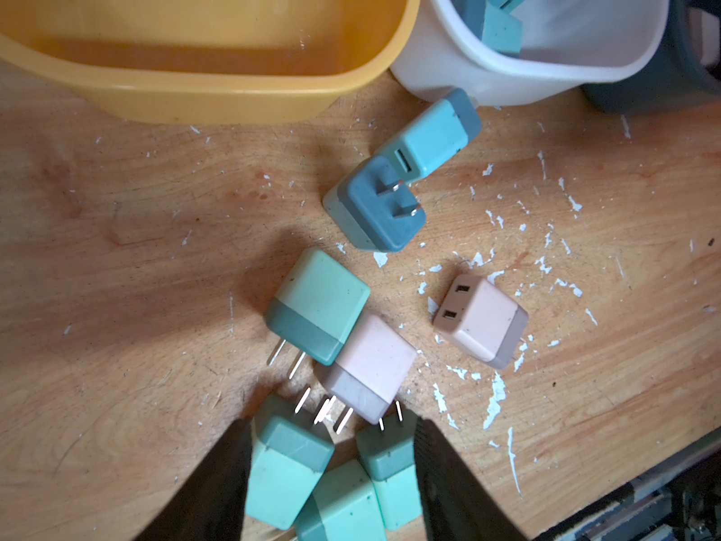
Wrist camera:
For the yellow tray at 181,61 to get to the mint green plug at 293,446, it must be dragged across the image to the right.
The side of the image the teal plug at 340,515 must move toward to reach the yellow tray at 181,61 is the left.
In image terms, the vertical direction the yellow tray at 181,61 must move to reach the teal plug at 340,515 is down.
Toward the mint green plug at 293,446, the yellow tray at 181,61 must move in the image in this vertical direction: down.
